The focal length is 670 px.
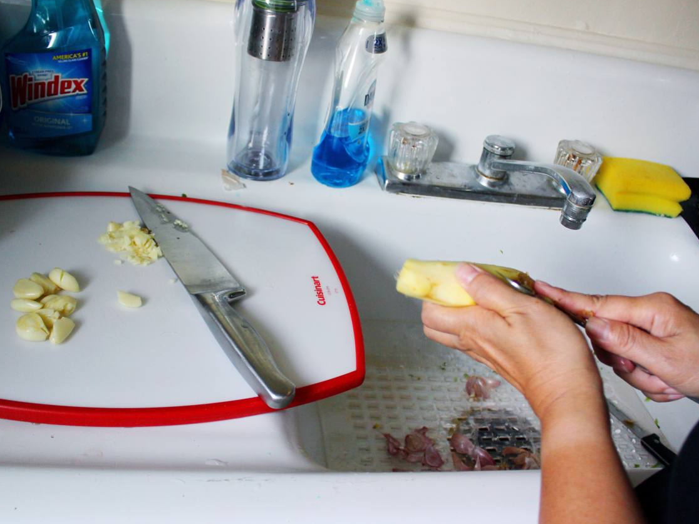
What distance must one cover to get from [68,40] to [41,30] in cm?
3

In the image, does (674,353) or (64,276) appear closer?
(674,353)

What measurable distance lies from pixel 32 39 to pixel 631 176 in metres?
0.69

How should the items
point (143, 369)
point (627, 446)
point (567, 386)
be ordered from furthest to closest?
1. point (627, 446)
2. point (143, 369)
3. point (567, 386)

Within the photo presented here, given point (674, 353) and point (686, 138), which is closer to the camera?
point (674, 353)

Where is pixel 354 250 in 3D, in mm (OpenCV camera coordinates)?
(5, -13, 802)

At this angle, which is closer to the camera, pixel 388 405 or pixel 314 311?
pixel 314 311

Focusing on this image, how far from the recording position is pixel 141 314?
563mm

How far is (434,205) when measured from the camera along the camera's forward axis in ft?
2.62

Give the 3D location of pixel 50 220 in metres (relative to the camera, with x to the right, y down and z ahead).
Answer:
(-0.29, -0.04, 0.64)

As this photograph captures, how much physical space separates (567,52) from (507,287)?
18.9 inches

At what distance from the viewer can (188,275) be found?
60cm

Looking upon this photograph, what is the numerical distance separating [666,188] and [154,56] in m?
0.63

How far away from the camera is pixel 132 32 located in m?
0.73

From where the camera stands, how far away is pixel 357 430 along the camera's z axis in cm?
71

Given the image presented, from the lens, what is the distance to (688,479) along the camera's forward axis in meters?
0.34

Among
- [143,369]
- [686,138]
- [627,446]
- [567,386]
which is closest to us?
[567,386]

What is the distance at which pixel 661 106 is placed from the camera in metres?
0.85

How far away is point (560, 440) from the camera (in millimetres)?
382

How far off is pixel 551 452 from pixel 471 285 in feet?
0.40

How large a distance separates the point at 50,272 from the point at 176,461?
0.22m

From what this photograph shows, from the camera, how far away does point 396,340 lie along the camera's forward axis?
2.76 ft

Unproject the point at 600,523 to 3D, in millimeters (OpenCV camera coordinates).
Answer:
(130, 135, 348)
